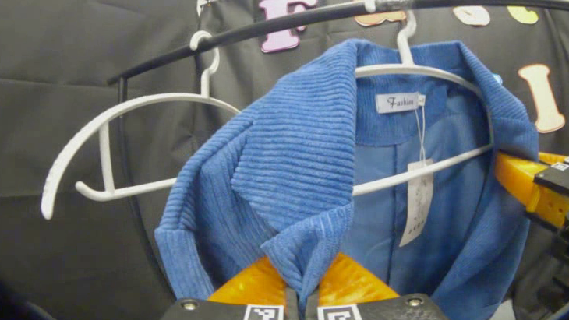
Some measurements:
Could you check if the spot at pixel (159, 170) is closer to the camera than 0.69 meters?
no
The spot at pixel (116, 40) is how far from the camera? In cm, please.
about 71.3 centimeters
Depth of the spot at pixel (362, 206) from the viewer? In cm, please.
about 20.4 centimeters
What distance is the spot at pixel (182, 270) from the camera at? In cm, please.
about 12.5 centimeters
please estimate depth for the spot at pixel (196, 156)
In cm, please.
about 13.4 centimeters
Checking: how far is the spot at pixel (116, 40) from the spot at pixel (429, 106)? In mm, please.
about 1066 millimeters
